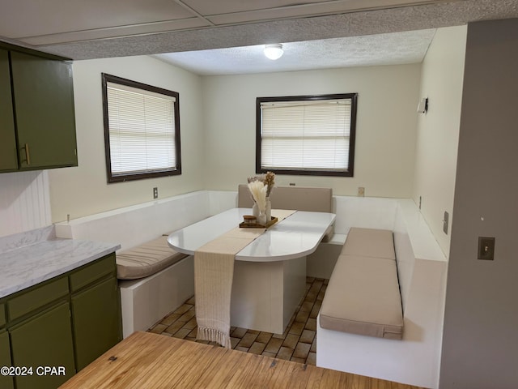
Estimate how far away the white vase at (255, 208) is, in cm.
311.7
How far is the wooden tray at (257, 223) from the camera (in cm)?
305.1
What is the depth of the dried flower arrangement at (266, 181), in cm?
318.8
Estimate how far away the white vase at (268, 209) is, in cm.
320.1
